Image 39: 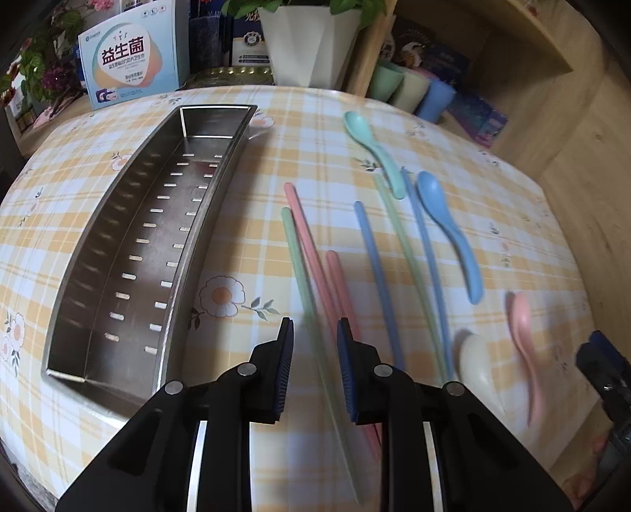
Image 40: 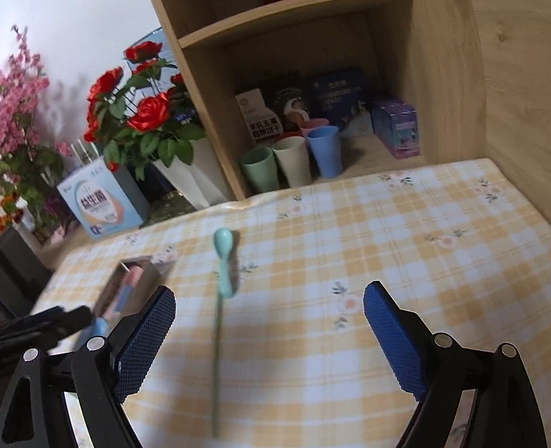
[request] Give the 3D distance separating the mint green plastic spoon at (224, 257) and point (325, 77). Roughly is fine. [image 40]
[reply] 530mm
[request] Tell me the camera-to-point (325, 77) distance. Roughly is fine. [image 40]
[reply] 608mm
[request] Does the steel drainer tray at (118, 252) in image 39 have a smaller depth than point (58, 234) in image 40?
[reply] yes
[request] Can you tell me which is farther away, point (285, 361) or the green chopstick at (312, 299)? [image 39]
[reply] the green chopstick at (312, 299)
